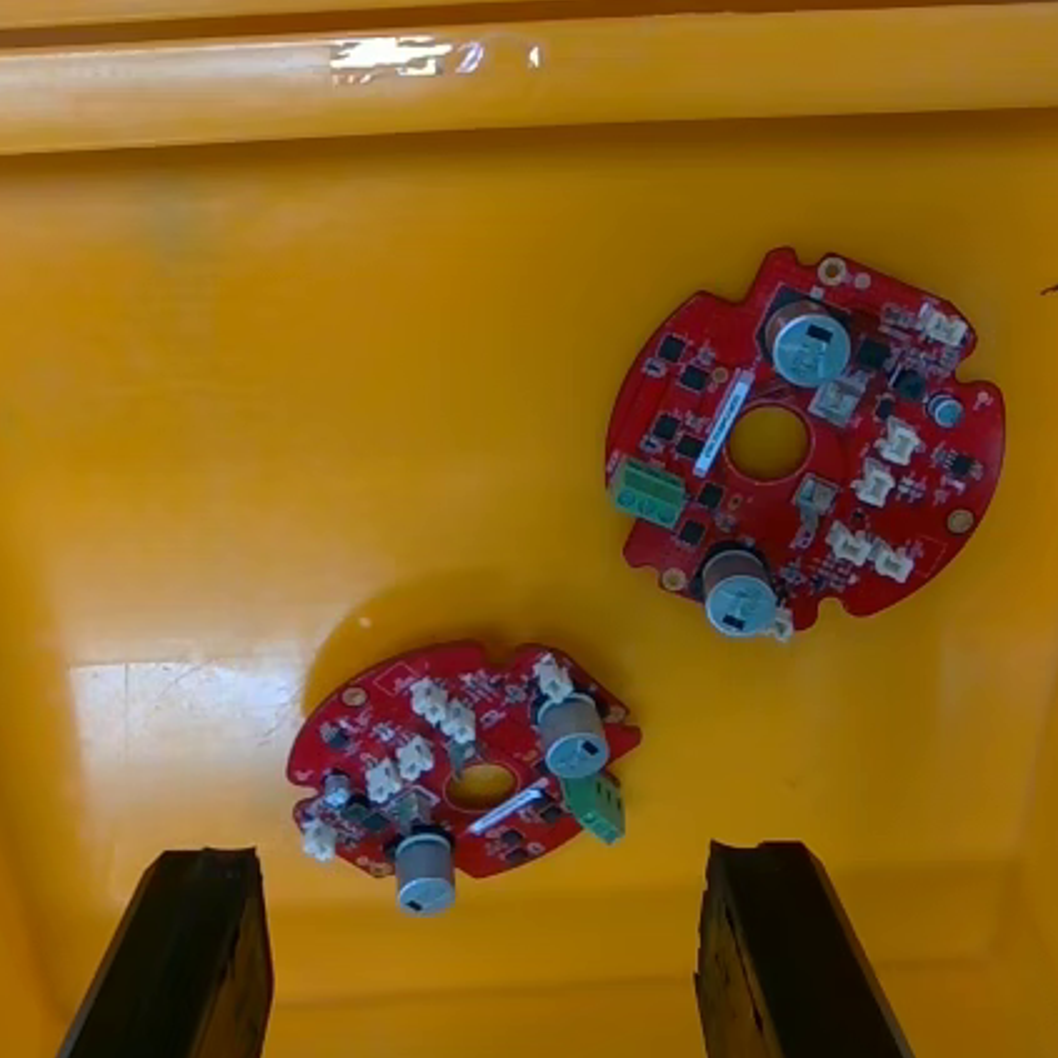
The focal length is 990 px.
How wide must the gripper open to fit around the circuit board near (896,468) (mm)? 91 millimetres
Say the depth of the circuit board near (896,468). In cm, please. 22.9 centimetres
